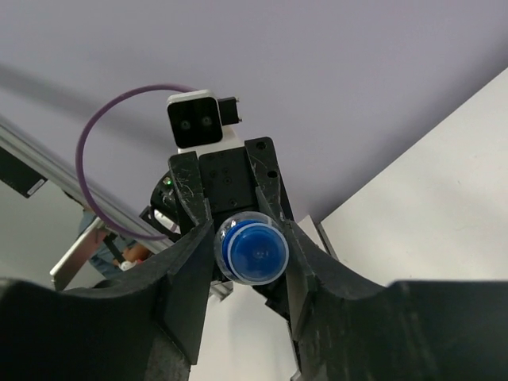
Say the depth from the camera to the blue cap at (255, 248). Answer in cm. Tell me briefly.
11.7 cm from the camera.

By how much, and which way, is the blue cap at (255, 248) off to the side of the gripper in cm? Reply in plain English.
0.4 cm to the right to line up with the blue cap at (255, 248).

